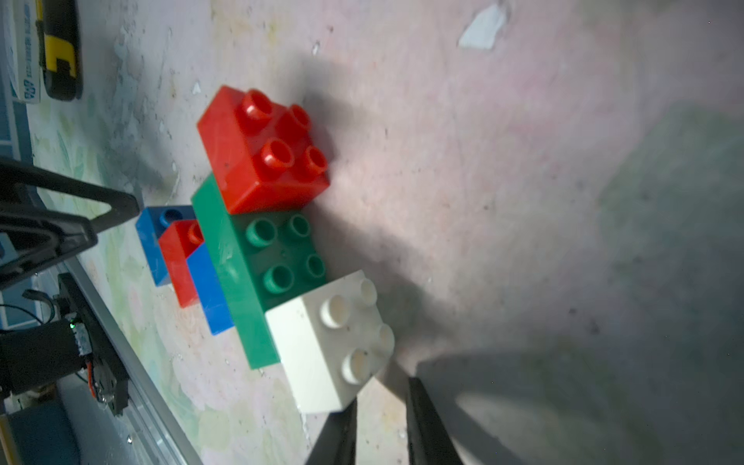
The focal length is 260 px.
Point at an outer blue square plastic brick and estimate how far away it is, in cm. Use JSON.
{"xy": [202, 270], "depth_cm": 10.6}
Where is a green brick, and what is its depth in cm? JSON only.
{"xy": [257, 262], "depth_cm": 8.5}
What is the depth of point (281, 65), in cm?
10.9
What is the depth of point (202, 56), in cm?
13.7
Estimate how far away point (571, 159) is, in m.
0.064
